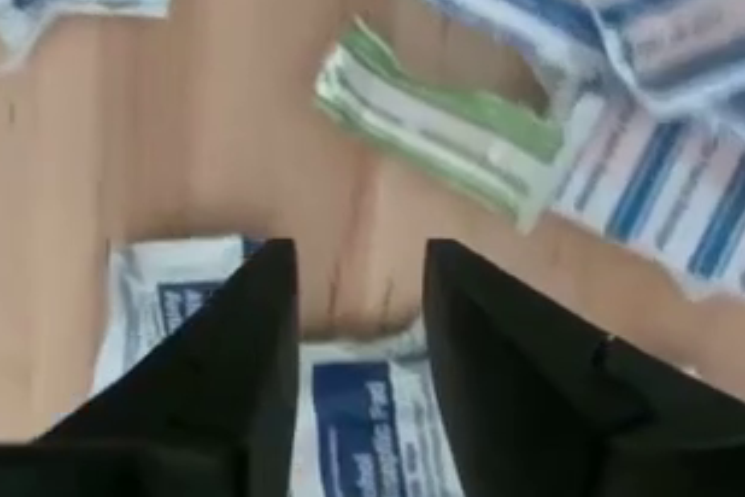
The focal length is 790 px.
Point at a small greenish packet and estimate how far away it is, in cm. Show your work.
Location: (490, 148)
Edge pixels: (341, 40), (567, 169)
Apparent size = √((567 - 341)² + (169 - 40)²) = 260 px
True size ≈ 5.4 cm
Depth = focal length × true size / apparent size = 790 × 5.4 / 260 = 16.4 cm
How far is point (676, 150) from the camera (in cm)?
14.6
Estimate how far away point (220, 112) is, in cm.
18.4
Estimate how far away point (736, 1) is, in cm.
13.8
